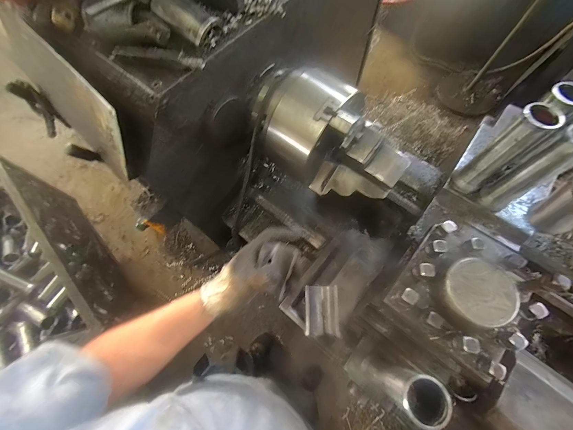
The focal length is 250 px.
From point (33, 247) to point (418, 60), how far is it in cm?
256.8

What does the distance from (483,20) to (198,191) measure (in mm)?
2331

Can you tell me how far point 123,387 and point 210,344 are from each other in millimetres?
1039

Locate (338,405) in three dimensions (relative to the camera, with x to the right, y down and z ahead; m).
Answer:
(0.245, 0.897, 1.179)

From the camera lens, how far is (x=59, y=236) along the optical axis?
3.343ft

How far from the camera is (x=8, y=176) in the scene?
1.06 metres

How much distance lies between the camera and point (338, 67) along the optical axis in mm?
752

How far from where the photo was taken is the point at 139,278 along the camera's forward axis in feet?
4.51

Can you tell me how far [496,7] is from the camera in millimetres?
1661

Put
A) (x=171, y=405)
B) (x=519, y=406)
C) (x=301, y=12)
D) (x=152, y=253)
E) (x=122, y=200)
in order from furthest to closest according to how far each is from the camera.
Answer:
(x=122, y=200) → (x=152, y=253) → (x=301, y=12) → (x=519, y=406) → (x=171, y=405)

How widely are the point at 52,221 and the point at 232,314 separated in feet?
2.95

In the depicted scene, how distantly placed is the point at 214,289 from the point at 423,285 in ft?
0.95

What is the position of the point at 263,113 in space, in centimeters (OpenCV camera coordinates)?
(-4.2, -18.6, 45.9)

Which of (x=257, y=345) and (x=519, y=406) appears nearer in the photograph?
(x=519, y=406)

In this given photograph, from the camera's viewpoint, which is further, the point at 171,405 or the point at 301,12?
the point at 301,12

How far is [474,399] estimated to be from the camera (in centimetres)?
39.4

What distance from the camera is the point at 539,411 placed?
35.5cm

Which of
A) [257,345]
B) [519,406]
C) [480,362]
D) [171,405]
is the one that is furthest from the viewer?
[257,345]

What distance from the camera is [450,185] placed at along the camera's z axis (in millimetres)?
549

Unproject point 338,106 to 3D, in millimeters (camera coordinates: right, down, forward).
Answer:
(85, -177, 411)

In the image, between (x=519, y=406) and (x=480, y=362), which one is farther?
(x=519, y=406)

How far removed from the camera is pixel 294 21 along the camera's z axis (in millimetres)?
482

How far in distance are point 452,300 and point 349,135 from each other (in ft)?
0.90
